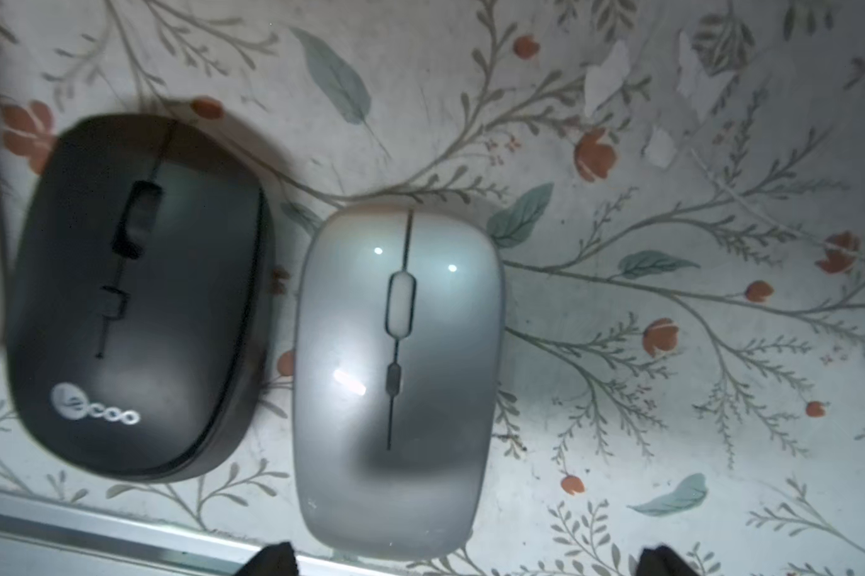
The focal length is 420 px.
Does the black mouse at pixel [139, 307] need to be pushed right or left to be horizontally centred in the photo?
right
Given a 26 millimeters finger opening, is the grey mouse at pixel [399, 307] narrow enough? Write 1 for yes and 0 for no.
0
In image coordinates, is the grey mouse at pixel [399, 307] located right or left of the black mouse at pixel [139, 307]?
right
